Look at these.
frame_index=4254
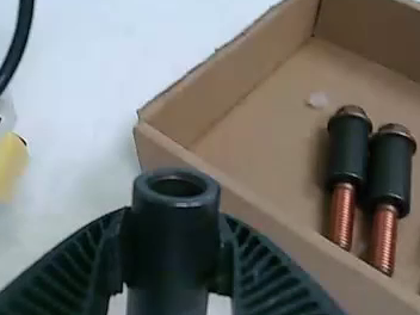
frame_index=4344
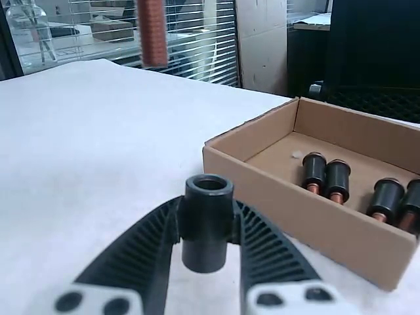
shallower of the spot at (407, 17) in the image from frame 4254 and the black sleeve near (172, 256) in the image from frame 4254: black sleeve near (172, 256) in the image from frame 4254
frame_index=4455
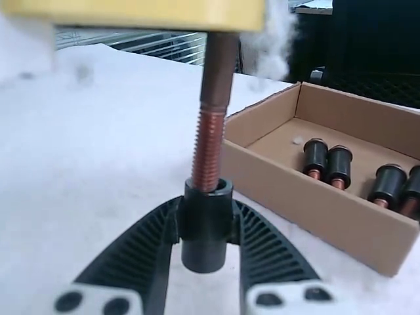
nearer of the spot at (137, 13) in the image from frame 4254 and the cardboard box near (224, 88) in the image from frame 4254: cardboard box near (224, 88) in the image from frame 4254
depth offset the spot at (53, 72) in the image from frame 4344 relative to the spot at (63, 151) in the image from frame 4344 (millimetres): 309
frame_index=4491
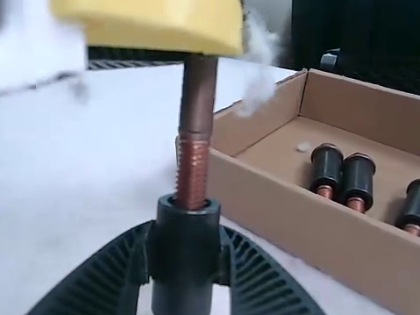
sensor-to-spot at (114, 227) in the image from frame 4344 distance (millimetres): 238
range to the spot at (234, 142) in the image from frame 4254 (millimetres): 284
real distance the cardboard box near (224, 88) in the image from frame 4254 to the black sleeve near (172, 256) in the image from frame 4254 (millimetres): 177
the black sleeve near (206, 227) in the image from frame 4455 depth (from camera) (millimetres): 115
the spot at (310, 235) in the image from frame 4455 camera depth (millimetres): 211
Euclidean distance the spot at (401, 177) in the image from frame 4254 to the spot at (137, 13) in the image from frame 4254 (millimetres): 215
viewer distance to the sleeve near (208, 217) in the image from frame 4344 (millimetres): 114
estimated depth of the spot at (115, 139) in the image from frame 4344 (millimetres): 378
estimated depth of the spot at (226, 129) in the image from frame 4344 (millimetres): 393
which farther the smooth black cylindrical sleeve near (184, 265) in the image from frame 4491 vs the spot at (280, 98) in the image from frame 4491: spot at (280, 98) in the image from frame 4491
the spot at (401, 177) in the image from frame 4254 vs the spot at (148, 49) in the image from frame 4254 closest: spot at (401, 177) in the image from frame 4254
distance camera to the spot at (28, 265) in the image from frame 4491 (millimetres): 219
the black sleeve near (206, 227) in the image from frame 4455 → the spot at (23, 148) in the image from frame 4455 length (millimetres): 303
